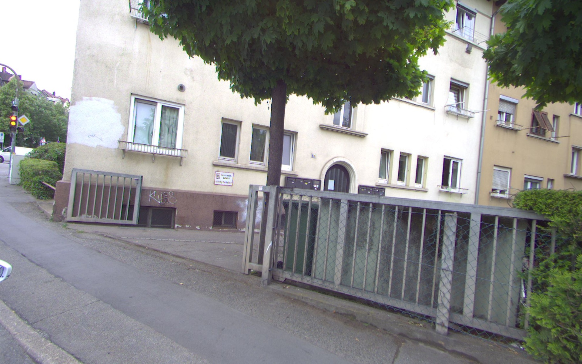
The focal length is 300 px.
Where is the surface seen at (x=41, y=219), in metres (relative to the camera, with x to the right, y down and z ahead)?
(-5.38, 0.61, 6.42)

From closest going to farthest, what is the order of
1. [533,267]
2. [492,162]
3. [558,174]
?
1. [533,267]
2. [492,162]
3. [558,174]

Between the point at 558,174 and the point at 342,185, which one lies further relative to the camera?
the point at 558,174

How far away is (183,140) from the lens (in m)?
7.55

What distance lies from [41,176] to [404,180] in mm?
11409

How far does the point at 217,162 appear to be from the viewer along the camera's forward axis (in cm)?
793

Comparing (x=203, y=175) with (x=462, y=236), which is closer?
(x=462, y=236)

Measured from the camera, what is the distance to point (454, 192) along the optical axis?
38.1ft

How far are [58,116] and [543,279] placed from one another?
8051 centimetres

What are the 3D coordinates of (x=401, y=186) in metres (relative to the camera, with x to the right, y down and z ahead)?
(3.87, -0.14, 10.59)

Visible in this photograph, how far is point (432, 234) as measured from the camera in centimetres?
313

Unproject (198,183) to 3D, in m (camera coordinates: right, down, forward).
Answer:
(-2.42, -0.16, 7.73)

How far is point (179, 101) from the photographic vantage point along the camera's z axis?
24.5ft

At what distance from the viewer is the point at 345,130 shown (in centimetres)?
939

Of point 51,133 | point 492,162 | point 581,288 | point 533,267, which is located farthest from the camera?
point 51,133

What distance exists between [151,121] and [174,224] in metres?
2.52

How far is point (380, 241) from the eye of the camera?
3356 millimetres

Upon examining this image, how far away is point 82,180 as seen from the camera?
21.5 ft

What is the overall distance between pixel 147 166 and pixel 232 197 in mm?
2167

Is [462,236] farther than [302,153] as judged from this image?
No

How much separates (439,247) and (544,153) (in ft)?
50.0

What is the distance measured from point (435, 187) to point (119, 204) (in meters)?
10.5

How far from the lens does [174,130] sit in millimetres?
7559
